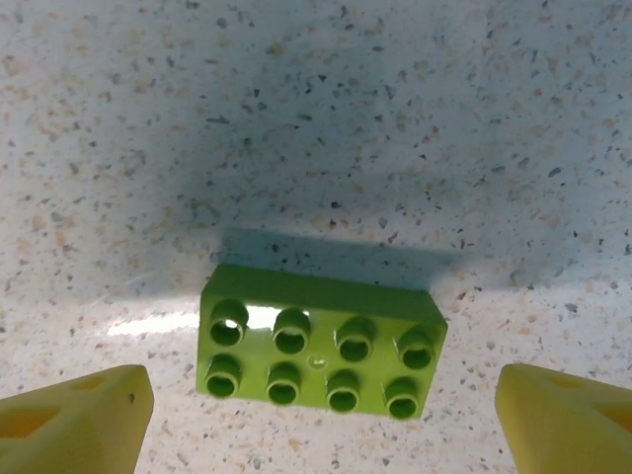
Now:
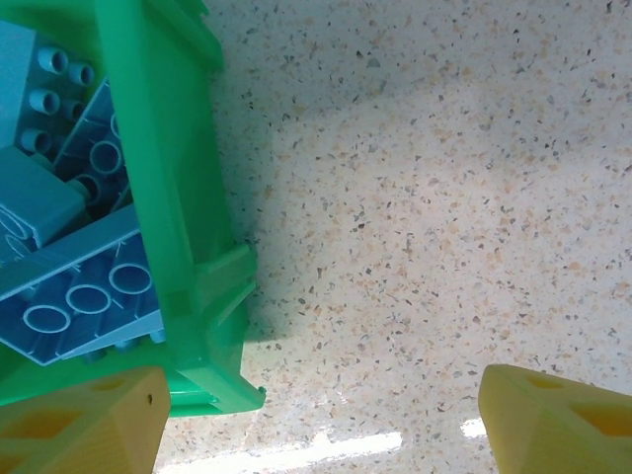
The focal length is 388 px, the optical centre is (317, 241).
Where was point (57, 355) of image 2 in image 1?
out of view
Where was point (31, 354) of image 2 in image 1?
out of view
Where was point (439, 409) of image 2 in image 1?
out of view
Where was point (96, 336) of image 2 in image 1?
out of view
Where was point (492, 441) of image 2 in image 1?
on the gripper
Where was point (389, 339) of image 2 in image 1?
out of view
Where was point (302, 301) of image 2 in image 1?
out of view
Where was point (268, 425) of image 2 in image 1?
out of view
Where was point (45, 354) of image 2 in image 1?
out of view
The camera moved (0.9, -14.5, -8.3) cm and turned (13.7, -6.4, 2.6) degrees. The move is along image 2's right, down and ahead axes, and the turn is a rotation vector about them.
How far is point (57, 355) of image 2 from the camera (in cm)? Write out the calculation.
In image 1: out of view, so can't triangulate
Depth ≈ 13.1 cm
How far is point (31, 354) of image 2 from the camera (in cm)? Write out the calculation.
In image 1: out of view, so can't triangulate
Depth ≈ 12.9 cm
